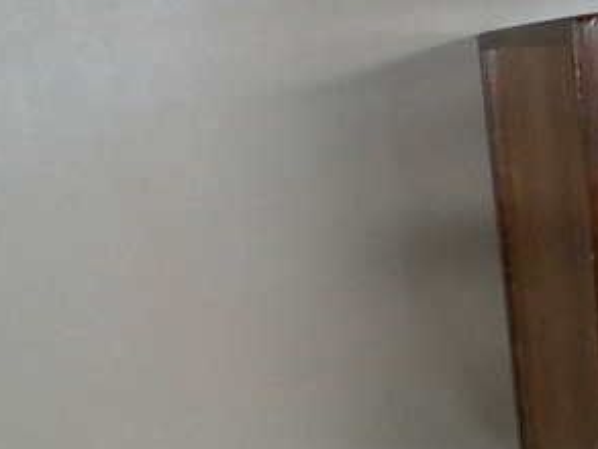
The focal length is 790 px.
Of pixel [258, 362] and pixel [547, 417], which one is farther from the camera?
pixel [258, 362]
How long would a straight line from pixel [341, 68] to pixel [547, 417] be?
27.9cm
From this vantage point, how far off is pixel [237, 196]?
59.5cm
In this picture, how far from the camera is pixel [260, 364]?
62.0cm
Tell me how far into the scene pixel [307, 172] sits, measured from the camera.
59.1cm
Depth to pixel [160, 325], please.
61.6cm
